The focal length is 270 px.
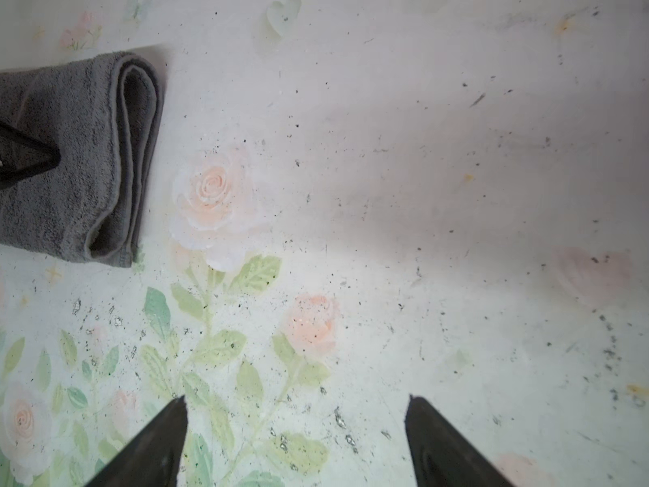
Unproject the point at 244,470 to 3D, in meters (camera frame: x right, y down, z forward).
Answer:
(-0.068, 0.179, 0.214)

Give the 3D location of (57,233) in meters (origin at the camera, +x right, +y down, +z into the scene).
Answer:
(-0.289, -0.010, 0.267)

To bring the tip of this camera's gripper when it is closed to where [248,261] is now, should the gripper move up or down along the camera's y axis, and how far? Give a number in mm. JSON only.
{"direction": "up", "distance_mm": 40}

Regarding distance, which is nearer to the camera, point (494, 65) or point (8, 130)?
point (494, 65)

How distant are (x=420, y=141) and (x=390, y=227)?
0.063m

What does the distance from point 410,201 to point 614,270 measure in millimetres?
117

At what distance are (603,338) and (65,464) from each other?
494 millimetres

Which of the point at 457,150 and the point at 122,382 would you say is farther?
the point at 122,382

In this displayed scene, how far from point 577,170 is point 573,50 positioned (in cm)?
7.1

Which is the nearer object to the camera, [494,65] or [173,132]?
[494,65]

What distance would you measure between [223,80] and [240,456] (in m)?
0.320

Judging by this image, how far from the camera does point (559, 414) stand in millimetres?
172

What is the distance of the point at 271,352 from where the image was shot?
22.0 centimetres

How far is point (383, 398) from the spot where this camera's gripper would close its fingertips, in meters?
0.127

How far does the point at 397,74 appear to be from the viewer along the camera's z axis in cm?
22.0

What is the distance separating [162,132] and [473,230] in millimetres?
300

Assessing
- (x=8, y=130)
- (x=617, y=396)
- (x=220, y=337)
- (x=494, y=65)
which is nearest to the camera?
(x=617, y=396)

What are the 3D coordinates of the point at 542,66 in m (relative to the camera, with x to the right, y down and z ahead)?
(0.138, -0.105, 0.196)

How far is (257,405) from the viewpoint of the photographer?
218 millimetres

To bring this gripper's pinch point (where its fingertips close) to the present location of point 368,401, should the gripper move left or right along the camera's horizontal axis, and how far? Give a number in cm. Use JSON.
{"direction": "right", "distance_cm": 4.2}

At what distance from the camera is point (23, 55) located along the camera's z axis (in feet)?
1.190

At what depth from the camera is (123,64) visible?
248 mm

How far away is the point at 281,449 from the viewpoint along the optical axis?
0.684 ft

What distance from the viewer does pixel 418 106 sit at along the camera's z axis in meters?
0.213

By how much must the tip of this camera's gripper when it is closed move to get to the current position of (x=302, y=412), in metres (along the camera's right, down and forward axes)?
(-0.007, 0.069, 0.117)

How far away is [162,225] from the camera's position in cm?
26.3

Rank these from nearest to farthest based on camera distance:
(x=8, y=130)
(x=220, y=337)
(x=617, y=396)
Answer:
(x=617, y=396) → (x=220, y=337) → (x=8, y=130)
